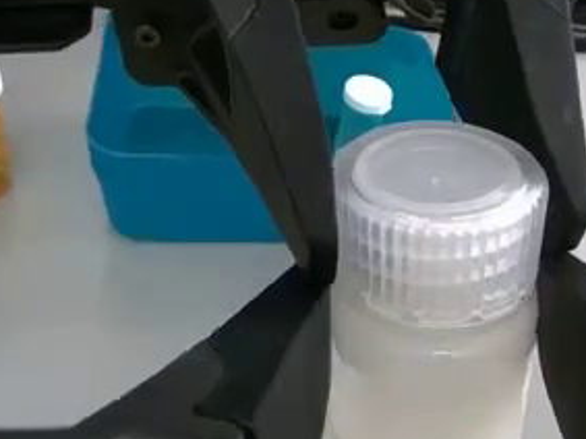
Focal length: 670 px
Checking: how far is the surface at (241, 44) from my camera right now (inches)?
About 3.9 inches.
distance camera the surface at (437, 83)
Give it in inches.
Approximately 14.4 inches.
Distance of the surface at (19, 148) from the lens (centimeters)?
It's 38.3 centimeters away.
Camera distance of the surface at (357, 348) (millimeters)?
Somewhere near 96 millimeters.
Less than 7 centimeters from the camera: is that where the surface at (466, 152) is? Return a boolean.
false
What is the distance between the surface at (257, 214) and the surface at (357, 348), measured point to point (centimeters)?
Around 24.6 centimeters.
